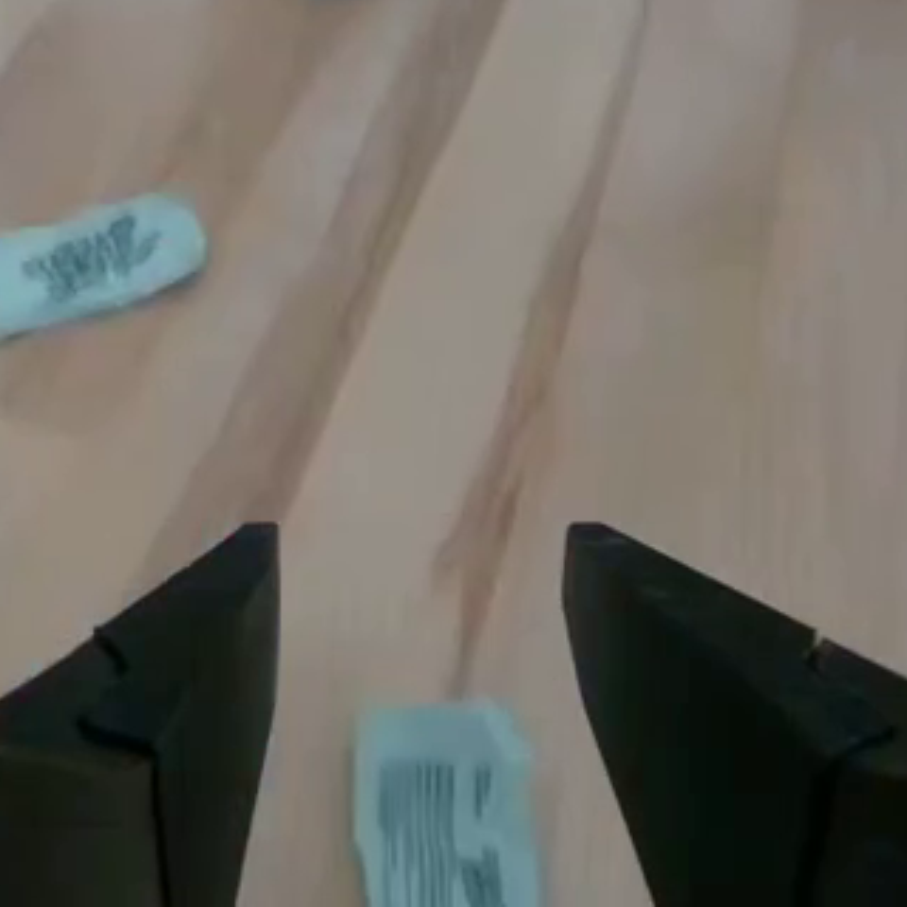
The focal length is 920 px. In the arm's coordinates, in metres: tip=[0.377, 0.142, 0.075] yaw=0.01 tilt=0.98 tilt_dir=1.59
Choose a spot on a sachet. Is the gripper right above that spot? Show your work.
Sachet: at (432, 800)
Spot straight below the gripper: (393, 738)
Gap right in the image ≈ 0.006 m
Gap up in the image ≈ -0.011 m
Image right, in the arm's axes = (cos(yaw), sin(yaw)) = (cos(0.01), sin(0.01)) = (1.000, 0.010)
Image up, in the arm's axes = (-sin(yaw), cos(yaw)) = (-0.010, 1.000)
Move = gap right × image right + gap up × image up = 0.006 × (1.000, 0.010) + (-0.011) × (-0.010, 1.000) = (0.006, -0.011) m
New position = tip + move = (0.377, 0.142) + (0.006, -0.011) = (0.383, 0.131) m
Length of the move = √(0.006² + (-0.011)²) = 0.013 m
Lined up (within 0.02 m)? 0.013 < 0.02, so yes
